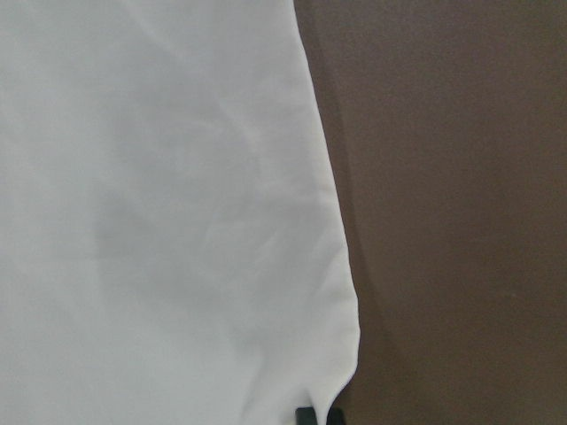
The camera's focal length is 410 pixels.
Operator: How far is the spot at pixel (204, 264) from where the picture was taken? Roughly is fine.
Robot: Its depth is about 182 mm.
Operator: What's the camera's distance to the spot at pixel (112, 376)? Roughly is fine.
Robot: About 185 mm.
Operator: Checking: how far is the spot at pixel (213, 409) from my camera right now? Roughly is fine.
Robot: Roughly 177 mm from the viewpoint.
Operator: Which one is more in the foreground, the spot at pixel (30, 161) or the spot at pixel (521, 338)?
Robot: The spot at pixel (521, 338) is closer.
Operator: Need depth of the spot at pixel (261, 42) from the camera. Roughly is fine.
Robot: That's 184 mm.
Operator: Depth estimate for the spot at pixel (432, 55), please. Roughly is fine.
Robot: 175 mm.
